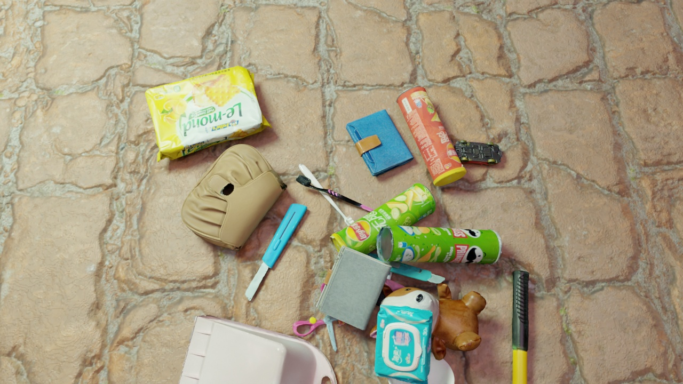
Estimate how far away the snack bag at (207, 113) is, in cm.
104.2
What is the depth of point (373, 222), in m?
0.95
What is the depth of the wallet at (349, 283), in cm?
91.6
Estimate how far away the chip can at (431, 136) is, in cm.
105.1
